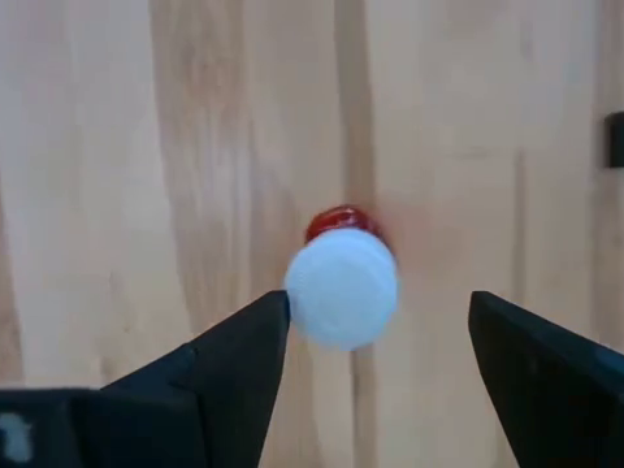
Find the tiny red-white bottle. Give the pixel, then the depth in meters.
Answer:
[342,281], 0.106 meters

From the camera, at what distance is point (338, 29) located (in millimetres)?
198

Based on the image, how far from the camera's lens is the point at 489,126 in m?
0.196

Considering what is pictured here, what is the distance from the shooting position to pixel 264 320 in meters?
0.088

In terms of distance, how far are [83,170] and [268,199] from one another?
95mm

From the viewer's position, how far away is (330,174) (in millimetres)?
206

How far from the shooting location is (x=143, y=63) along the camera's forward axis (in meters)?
0.210

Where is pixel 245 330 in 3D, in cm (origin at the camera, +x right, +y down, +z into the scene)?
(-1.3, 1.9, 8.2)

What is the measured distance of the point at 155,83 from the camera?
0.211 m

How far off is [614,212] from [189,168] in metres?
0.210

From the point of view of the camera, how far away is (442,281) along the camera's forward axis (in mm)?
207

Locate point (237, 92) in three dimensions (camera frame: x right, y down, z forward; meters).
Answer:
(-0.036, -0.068, 0.207)

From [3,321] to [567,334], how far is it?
0.879 ft

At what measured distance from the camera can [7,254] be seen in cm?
23.0

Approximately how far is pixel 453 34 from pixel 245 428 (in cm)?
19.0

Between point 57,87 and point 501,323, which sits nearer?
point 501,323

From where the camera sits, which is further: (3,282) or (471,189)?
(3,282)
